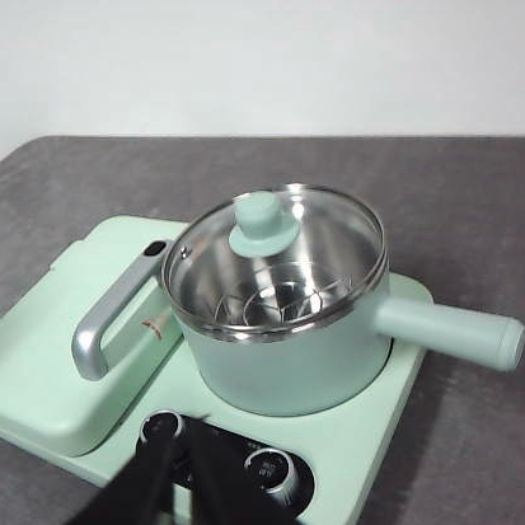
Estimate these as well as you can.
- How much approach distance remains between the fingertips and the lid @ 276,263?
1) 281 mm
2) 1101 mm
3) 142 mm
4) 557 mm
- 1
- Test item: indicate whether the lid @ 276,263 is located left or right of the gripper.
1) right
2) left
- 1
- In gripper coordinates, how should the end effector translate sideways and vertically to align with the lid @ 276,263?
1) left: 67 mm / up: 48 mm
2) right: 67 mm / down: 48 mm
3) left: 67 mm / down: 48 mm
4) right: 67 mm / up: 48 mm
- 2
